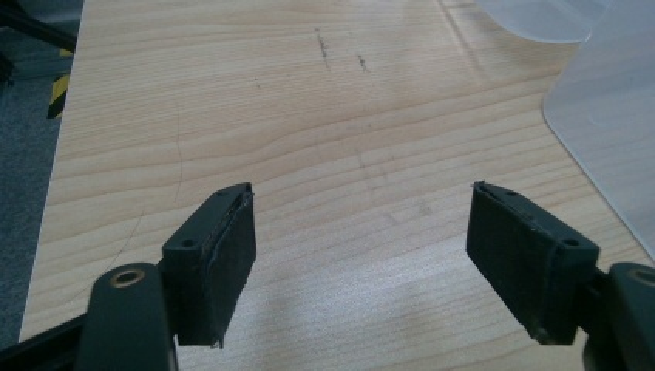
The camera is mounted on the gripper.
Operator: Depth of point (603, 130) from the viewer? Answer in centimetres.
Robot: Approximately 14.9 centimetres.
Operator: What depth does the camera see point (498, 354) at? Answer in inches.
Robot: Approximately 4.7 inches.
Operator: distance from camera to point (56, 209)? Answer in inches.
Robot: Approximately 5.9 inches.
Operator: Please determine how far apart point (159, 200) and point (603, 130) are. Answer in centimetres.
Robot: Approximately 20.2 centimetres.
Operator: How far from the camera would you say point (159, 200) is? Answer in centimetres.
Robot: Approximately 15.2 centimetres.
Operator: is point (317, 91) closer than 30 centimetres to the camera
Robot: Yes.
